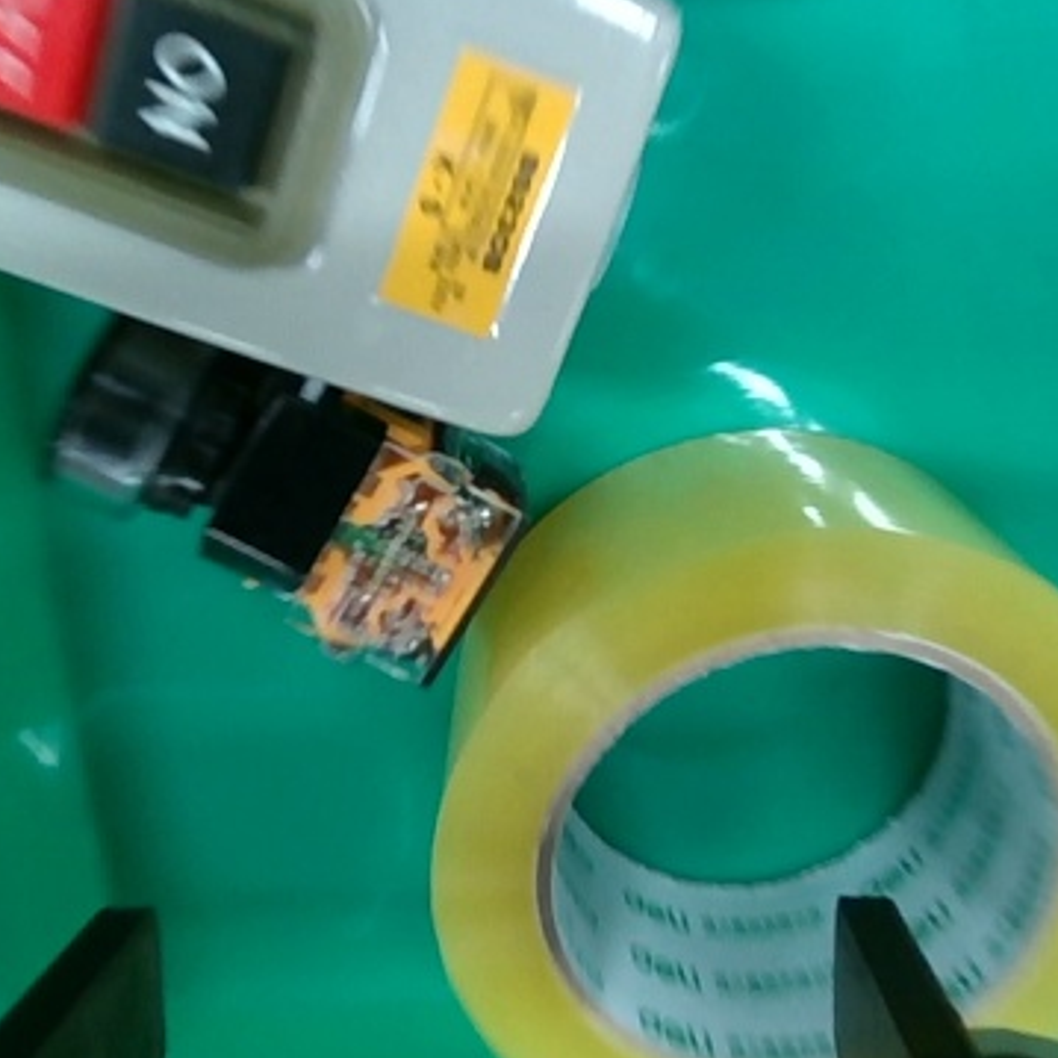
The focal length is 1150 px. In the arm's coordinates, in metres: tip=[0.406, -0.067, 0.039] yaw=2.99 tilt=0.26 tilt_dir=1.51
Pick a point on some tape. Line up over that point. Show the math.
Tape: at (661, 1003)
Going straight down, the gripper lands at: (503, 913)
Error right in the picture ≈ 0.025 m
Error up in the picture ≈ -0.033 m
Picture right, in the arm's axes = (cos(yaw), sin(yaw)) = (cos(2.99), sin(2.99)) = (-0.989, 0.151)
Picture up, in the arm's axes = (-sin(yaw), cos(yaw)) = (-0.151, -0.989)
Move = error right · picture right + error up · picture up = 0.025 · (-0.989, 0.151) + (-0.033) · (-0.151, -0.989) = (-0.020, 0.036) m
Target = tip + move = (0.406, -0.067) + (-0.020, 0.036) = (0.386, -0.031) m
Length of the move = √((-0.020)² + 0.036²) = 0.041 m
Lined up before moving (within 0.02 m)? 0.041 ≥ 0.02, so no
